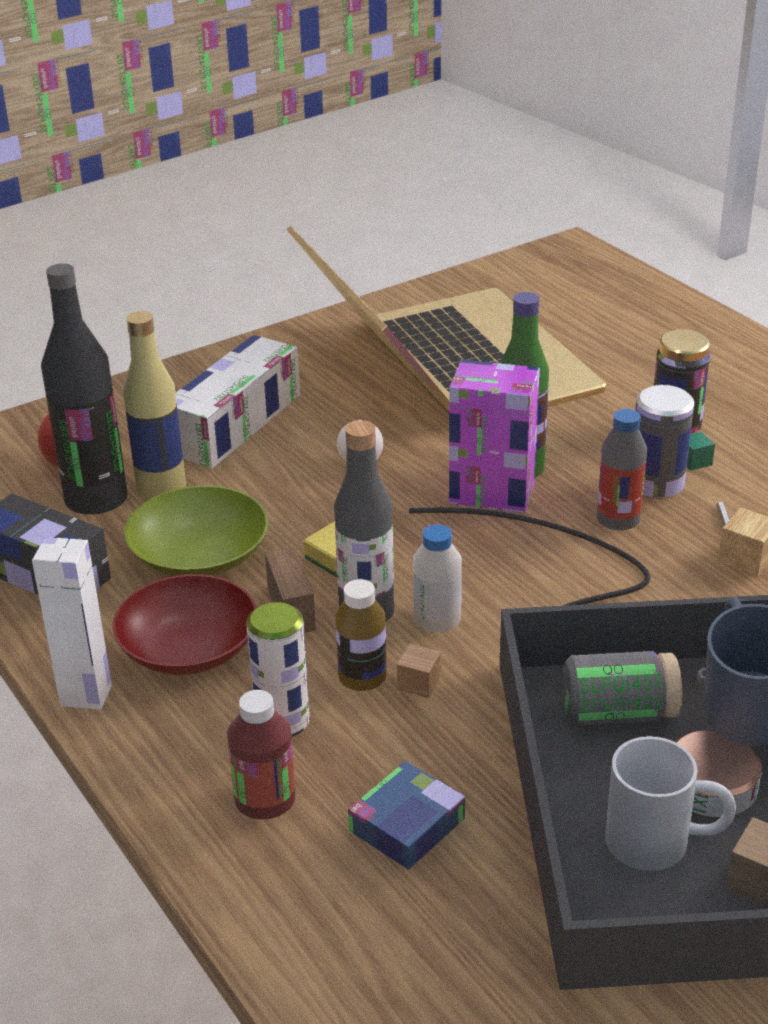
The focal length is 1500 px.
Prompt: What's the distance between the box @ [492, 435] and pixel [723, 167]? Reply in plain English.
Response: About 296 centimeters, straight-line.

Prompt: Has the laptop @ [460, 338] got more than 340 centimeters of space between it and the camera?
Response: No

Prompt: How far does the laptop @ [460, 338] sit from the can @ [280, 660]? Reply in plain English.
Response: Straight line: 81 centimeters.

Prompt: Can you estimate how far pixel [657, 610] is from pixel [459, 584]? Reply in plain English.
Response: roughly 21 centimeters

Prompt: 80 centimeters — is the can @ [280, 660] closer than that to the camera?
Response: No

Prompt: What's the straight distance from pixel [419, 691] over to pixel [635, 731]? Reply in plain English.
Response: About 22 centimeters, straight-line.

